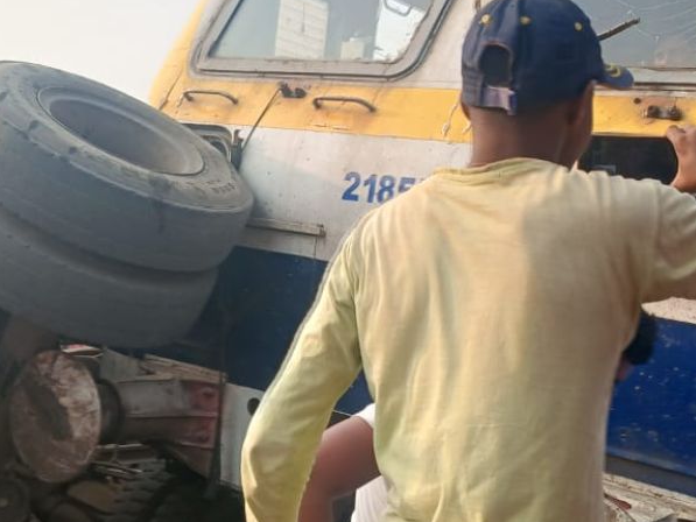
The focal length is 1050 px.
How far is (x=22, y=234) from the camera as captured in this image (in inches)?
114

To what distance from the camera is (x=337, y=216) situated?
3195 mm

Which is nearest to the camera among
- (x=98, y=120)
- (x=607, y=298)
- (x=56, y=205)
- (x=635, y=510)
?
(x=607, y=298)

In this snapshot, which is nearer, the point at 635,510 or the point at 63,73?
the point at 635,510

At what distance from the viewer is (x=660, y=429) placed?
2.57 m

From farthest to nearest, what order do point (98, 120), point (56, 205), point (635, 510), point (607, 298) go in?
1. point (98, 120)
2. point (56, 205)
3. point (635, 510)
4. point (607, 298)

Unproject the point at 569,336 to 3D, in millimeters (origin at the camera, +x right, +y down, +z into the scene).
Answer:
(265, 90, 1270)

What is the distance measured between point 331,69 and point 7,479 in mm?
1687

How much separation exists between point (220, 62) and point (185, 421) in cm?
132

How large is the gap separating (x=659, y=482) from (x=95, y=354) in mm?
2155

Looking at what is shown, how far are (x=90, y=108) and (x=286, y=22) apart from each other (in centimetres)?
81

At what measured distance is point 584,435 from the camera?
4.18 feet

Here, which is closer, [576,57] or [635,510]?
[576,57]

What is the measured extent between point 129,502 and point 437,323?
2.45m

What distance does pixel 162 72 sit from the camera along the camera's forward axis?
13.1 feet

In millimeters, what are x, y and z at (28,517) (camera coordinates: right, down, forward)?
(-1041, 838, 3358)

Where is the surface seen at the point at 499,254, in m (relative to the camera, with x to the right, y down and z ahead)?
(0.19, -0.01, 1.29)

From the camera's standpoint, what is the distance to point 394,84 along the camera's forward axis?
3.30 meters

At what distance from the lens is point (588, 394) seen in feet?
4.20

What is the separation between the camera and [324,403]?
1.42m

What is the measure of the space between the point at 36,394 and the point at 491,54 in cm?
215

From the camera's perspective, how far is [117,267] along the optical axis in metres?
2.99

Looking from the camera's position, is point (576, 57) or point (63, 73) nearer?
point (576, 57)
